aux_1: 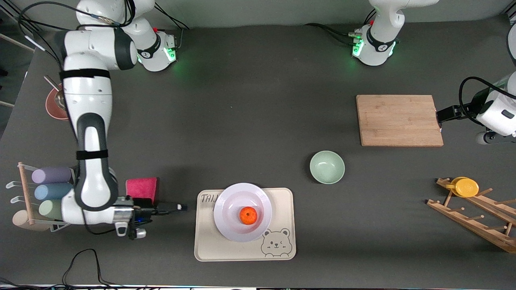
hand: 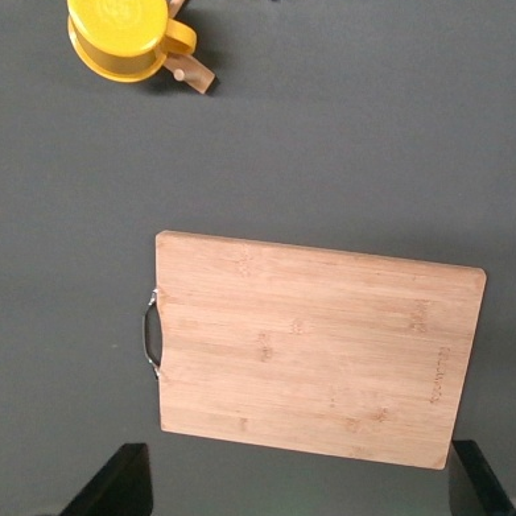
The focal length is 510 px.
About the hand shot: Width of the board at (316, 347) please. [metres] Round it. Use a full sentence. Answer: The width of the board at (316, 347) is 0.33 meters.
